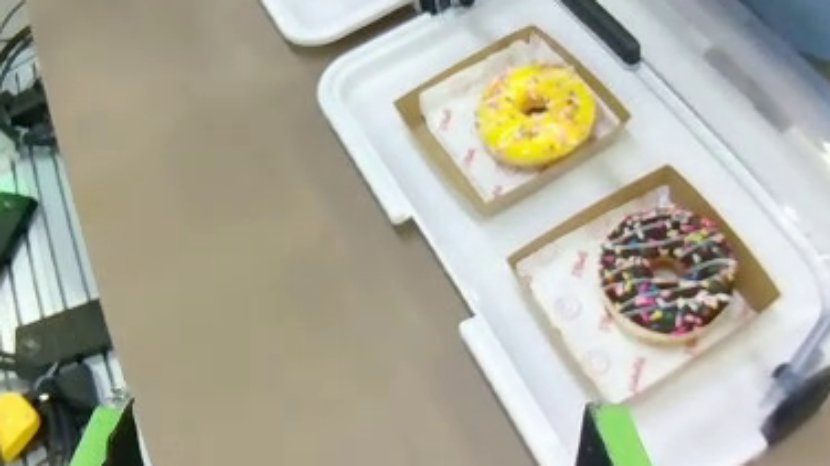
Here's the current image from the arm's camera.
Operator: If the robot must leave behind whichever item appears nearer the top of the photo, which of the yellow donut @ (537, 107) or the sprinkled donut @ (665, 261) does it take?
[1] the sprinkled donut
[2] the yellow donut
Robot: [1]
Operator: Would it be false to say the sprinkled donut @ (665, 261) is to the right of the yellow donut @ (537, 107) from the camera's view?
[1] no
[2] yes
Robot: [1]
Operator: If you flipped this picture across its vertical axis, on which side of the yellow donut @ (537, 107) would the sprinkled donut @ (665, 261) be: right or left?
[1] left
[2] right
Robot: [1]
